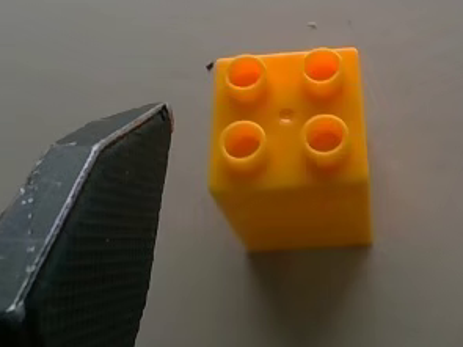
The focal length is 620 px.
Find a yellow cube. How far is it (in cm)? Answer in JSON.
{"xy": [289, 148], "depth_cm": 12.5}
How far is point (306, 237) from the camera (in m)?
0.146
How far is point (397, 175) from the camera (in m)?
0.161
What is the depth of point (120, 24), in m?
0.206
